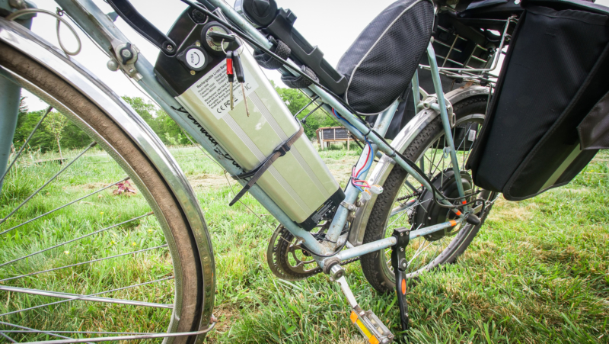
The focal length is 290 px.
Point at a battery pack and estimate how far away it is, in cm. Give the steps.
Location: (249, 125)
Endpoints: (171, 29), (326, 217)
Apparent span = √((326 − 171)² + (217 − 29)²) = 244 px
Real span ≈ 35.0 cm
Distance = focal length × real span / apparent span = 290 × 35.0 / 244 = 41.6 cm
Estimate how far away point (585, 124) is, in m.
0.476
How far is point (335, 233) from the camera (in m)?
0.568
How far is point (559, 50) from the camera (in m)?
0.470
